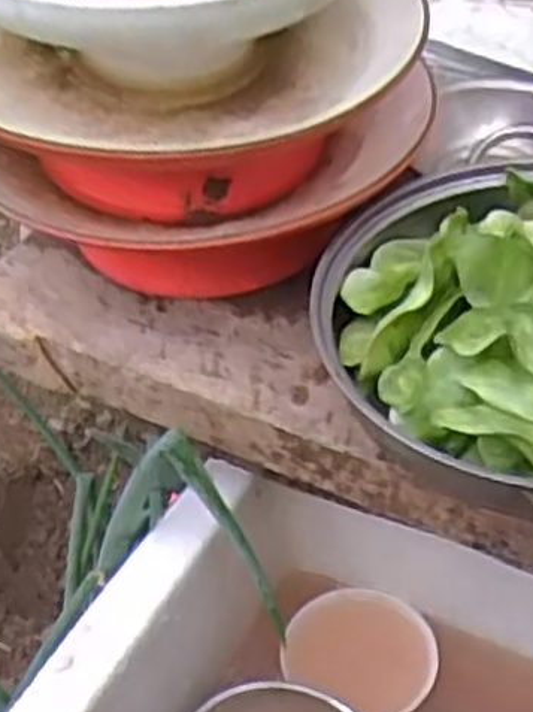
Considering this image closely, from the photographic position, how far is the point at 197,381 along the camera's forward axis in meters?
0.607

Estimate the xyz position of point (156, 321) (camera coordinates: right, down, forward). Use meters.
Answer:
(-0.069, -0.019, 0.651)

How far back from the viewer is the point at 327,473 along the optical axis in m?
0.579

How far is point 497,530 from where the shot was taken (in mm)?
532

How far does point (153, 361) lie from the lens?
2.037 ft

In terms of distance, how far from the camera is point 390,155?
2.188ft

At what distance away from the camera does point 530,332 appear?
1.727ft

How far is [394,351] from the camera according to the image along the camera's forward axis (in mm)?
569

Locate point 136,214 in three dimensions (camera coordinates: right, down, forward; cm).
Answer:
(-7.6, -8.0, 62.7)

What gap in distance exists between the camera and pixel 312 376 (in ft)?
1.990

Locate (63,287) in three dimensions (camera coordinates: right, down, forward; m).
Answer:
(-0.131, -0.041, 0.681)

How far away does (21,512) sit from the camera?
152.8 cm

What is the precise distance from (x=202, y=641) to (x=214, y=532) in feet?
0.298
